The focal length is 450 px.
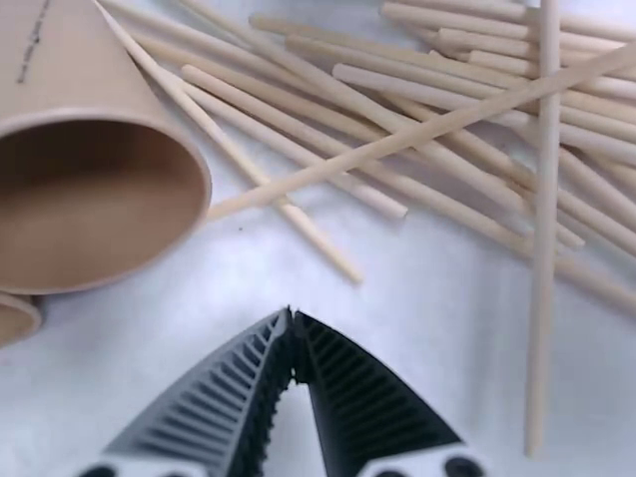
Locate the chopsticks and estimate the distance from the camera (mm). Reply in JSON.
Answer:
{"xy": [448, 128], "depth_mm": 147}

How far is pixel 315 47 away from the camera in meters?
0.163

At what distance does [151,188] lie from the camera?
150 mm

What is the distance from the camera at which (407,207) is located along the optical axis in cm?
14.8

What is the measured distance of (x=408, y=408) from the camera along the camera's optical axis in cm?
8.9

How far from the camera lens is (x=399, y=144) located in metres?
0.150

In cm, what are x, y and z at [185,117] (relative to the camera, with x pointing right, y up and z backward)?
(-5.1, 4.7, -17.4)

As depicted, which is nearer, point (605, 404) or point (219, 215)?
point (605, 404)

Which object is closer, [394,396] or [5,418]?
[394,396]

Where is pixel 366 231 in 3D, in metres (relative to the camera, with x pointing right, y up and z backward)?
(0.016, 0.002, -0.150)

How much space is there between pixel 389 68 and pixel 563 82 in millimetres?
55

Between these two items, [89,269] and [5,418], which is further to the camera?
[5,418]

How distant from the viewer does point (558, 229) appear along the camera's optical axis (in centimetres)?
13.7

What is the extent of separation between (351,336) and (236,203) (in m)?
0.061

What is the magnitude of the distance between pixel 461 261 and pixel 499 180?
0.028 m

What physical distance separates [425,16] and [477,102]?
37 mm

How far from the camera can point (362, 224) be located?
0.493 feet

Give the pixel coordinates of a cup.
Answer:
(90,168)

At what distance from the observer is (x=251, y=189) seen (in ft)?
0.533
